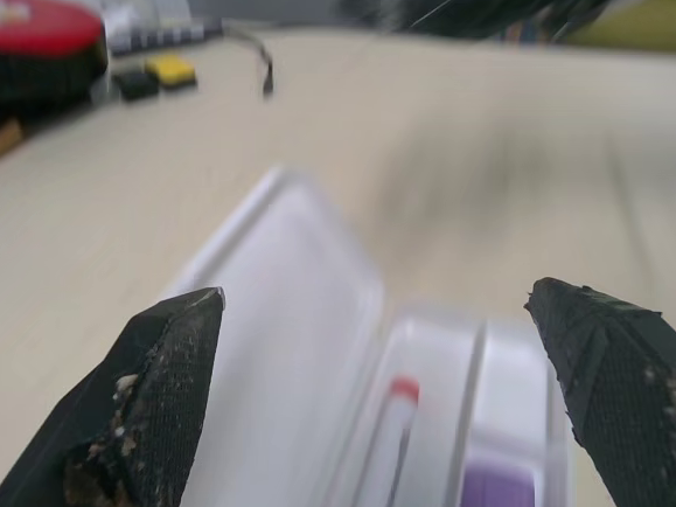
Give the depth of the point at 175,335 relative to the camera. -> 7.6cm
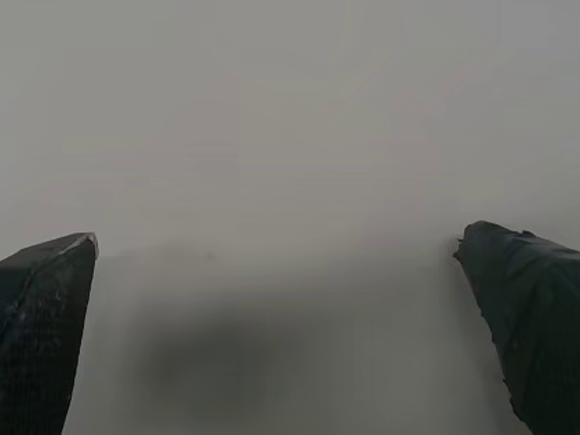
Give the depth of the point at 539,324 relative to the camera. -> 7.9cm
